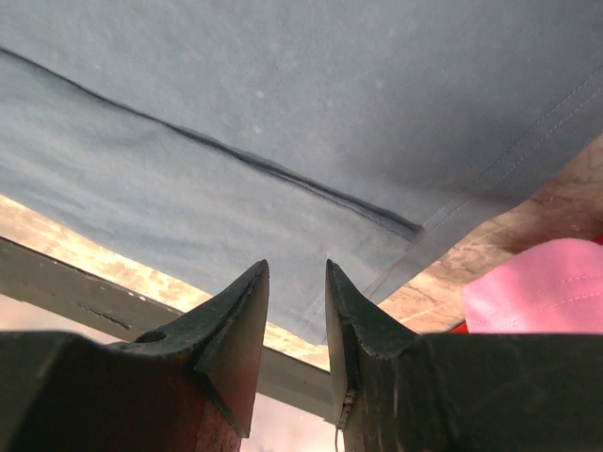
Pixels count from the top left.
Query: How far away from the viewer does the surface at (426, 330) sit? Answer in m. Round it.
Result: around 0.26 metres
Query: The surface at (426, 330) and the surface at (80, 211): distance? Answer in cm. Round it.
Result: around 26 centimetres
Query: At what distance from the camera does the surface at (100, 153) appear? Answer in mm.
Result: around 218 millimetres
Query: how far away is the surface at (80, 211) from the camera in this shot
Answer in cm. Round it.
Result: around 27 centimetres
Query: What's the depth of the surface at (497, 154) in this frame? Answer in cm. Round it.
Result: around 16 centimetres
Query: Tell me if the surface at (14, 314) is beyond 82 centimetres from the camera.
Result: no
